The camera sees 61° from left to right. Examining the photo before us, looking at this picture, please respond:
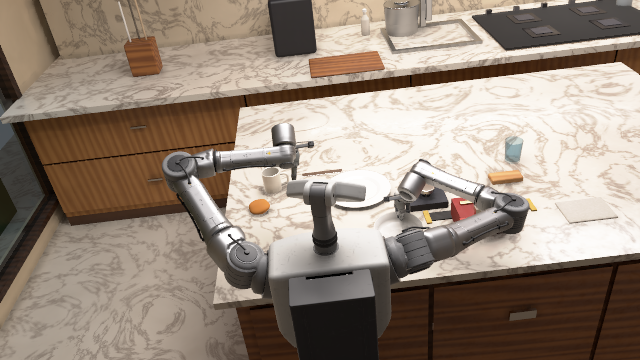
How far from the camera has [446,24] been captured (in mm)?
3815

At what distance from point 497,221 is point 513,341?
77.1 centimetres

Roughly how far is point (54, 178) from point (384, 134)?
7.579 feet

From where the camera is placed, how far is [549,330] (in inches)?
82.64

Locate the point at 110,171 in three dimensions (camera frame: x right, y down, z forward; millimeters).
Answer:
(-1402, -57, 3608)

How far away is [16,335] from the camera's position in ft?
9.887

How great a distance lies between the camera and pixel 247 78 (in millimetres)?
3347

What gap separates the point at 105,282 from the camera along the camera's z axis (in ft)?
10.858

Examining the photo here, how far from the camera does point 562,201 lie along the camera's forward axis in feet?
6.786

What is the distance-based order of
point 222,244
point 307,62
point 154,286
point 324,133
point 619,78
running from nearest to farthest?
point 222,244 < point 324,133 < point 619,78 < point 154,286 < point 307,62

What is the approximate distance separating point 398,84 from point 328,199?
2247mm

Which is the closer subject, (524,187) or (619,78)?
(524,187)

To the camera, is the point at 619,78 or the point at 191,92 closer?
the point at 619,78

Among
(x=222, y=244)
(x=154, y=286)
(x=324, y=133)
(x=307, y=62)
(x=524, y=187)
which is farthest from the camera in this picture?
(x=307, y=62)

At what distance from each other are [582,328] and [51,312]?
9.165 ft

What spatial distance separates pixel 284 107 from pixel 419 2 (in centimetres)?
133.1

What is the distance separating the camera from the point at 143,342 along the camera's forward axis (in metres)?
2.878

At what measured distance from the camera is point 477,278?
5.992 ft

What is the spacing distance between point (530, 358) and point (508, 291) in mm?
419

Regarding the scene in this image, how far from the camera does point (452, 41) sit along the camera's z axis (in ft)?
11.563

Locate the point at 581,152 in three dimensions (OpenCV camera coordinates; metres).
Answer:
(1.141, -0.120, 2.352)

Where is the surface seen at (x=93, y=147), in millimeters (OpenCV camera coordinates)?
(-1472, -211, 3502)

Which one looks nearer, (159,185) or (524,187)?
(524,187)
